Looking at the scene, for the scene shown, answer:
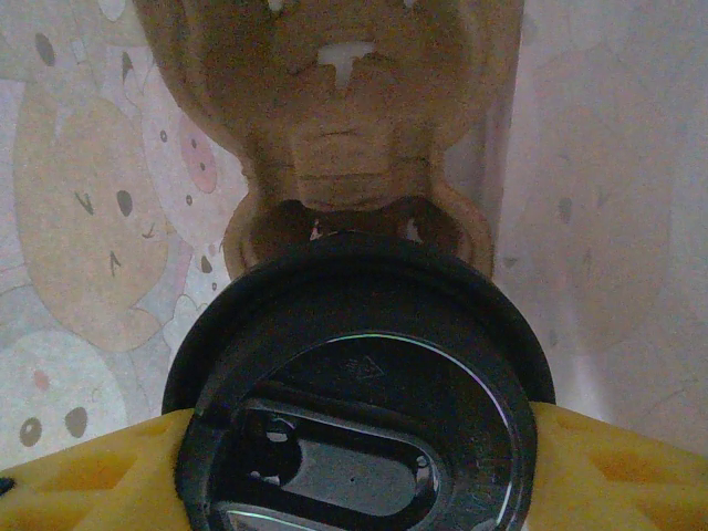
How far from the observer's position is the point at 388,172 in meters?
0.11

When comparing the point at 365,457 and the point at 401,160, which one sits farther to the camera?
the point at 401,160

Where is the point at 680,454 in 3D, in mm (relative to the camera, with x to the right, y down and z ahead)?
(52, 30, 68)

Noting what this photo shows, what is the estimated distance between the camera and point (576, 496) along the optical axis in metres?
0.07

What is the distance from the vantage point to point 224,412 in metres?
0.07

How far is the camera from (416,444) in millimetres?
76

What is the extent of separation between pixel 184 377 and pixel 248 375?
26mm

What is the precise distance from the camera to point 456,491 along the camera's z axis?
0.265ft

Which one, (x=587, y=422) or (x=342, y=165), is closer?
(x=587, y=422)

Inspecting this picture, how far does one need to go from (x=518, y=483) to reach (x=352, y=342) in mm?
41

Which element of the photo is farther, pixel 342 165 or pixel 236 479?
pixel 342 165

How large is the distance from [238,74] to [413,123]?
47 mm

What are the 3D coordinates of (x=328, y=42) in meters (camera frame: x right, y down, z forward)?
(-0.008, -0.064, 0.123)

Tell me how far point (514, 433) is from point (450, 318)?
23 mm

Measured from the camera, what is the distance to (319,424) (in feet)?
0.25

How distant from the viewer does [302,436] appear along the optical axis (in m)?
0.08

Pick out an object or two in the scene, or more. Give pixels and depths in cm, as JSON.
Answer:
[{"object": "takeout coffee", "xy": [360, 398], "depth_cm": 7.7}]

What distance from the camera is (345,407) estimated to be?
0.08m
